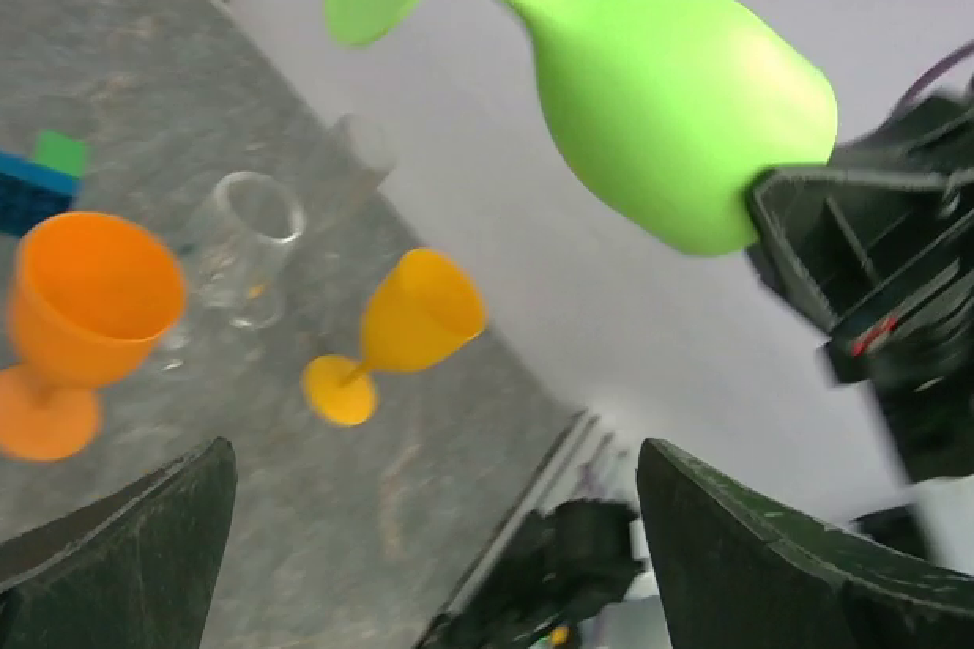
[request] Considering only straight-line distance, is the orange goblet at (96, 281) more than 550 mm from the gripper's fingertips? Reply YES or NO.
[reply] NO
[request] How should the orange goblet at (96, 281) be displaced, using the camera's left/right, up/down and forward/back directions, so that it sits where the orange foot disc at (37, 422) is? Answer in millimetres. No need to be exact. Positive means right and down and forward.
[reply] [-67, 90, 49]
